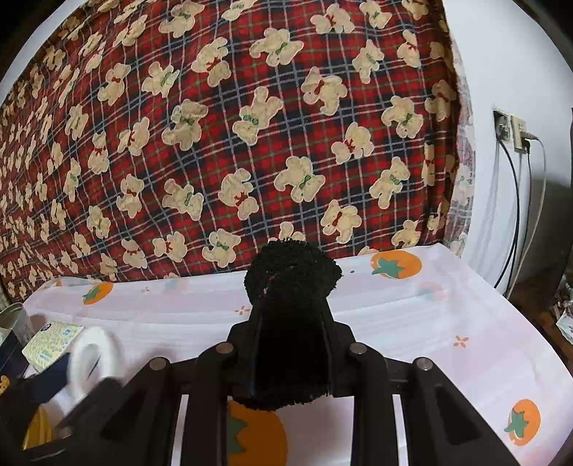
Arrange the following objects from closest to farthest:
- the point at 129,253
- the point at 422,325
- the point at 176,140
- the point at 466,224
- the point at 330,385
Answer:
the point at 330,385 → the point at 422,325 → the point at 176,140 → the point at 466,224 → the point at 129,253

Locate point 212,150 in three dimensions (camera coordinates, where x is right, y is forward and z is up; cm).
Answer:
(-10.6, 29.6, 12.1)

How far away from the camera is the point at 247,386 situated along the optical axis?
0.200ft

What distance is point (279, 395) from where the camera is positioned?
0.071 m

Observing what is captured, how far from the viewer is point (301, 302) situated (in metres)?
0.096

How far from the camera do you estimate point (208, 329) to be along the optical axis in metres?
0.252

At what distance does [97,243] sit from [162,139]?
0.856 ft

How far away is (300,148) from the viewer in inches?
12.12

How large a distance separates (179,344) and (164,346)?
2.1 cm

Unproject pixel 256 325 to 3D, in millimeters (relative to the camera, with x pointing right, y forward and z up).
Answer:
(-13, 90, -39)

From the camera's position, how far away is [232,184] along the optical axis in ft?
1.053

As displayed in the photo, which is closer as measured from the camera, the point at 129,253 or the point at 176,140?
the point at 176,140

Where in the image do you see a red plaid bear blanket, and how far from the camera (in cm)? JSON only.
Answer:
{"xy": [250, 124], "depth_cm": 28.5}

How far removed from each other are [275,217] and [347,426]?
295 millimetres

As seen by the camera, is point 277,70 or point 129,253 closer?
point 277,70

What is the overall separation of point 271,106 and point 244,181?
0.382 ft

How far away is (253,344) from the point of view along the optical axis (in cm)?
7.9

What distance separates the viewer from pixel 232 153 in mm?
301
